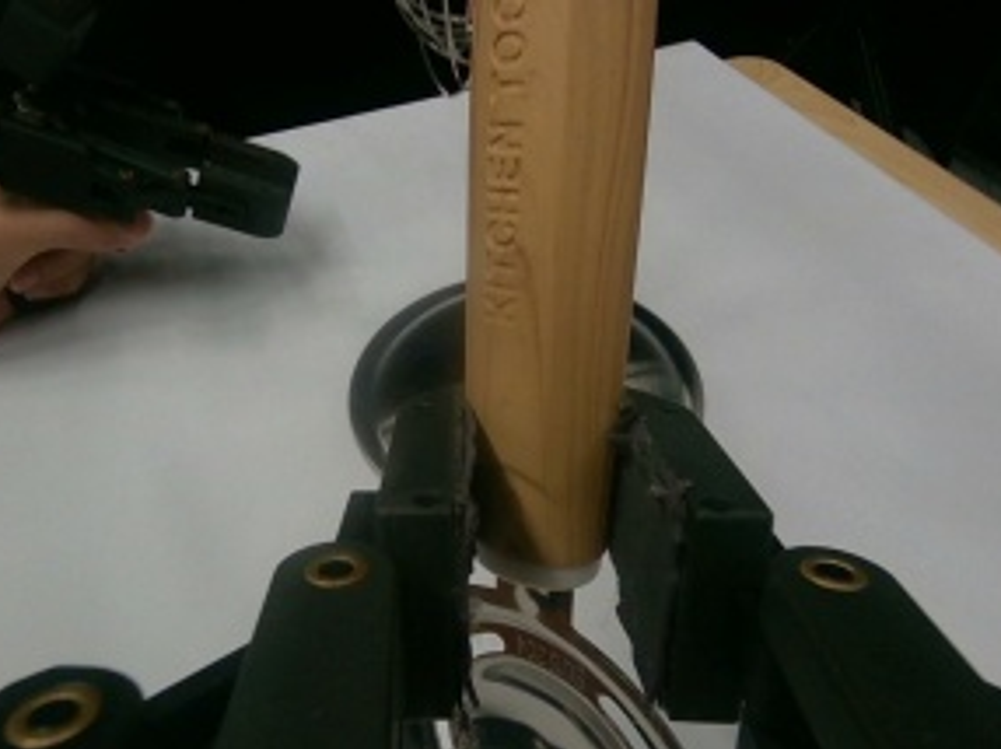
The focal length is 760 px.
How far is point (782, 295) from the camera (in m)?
0.354
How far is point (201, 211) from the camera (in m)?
0.325
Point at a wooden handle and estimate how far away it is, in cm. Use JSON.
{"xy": [561, 50], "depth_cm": 8.3}
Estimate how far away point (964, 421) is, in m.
0.299
